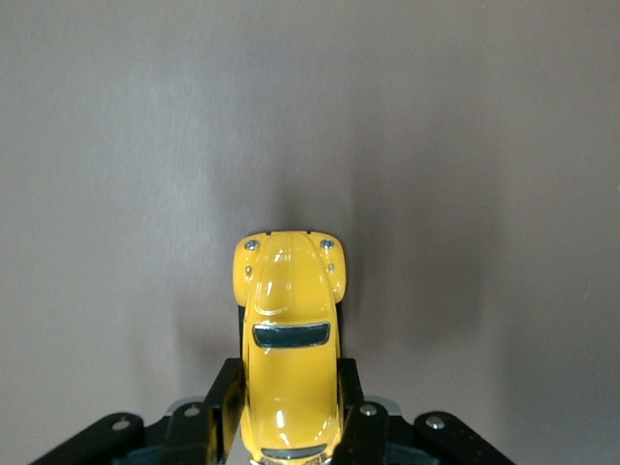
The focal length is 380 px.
1. I want to know how far the spot at column 594, row 203 is from the camera. Use inches. Roughly is fine.
7
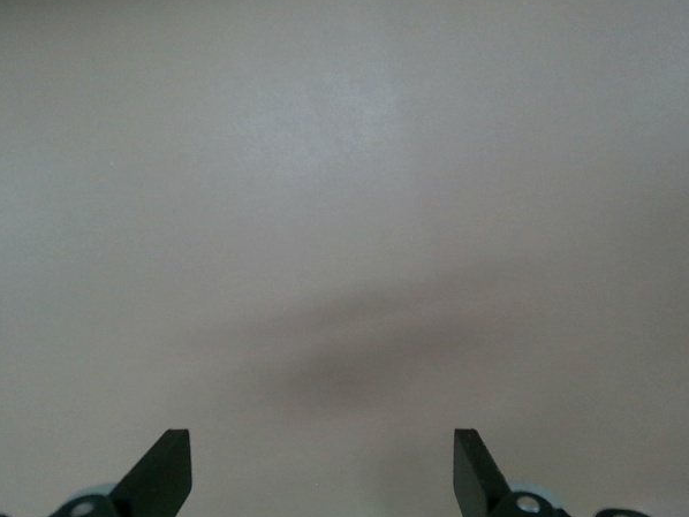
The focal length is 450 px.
2. I want to know how far the spot at column 490, row 60 is from the camera. Use inches. Roughly is fine.
23
